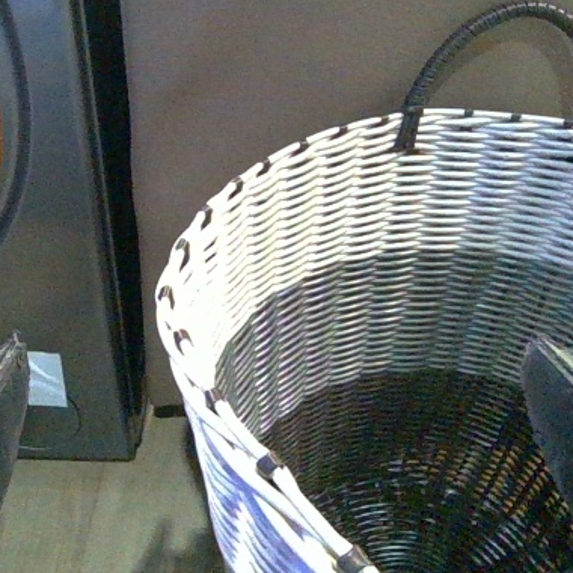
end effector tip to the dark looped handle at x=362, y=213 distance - 356 millimeters
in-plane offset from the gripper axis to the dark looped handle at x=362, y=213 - right by 100 millimeters; down by 147 millimeters
